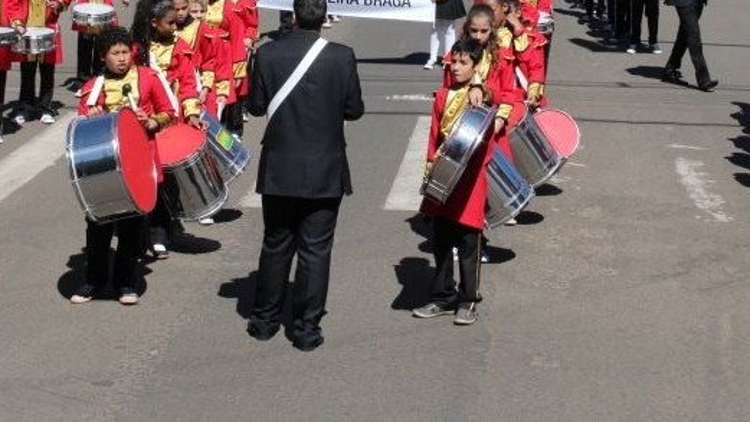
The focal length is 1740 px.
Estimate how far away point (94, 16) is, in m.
14.742
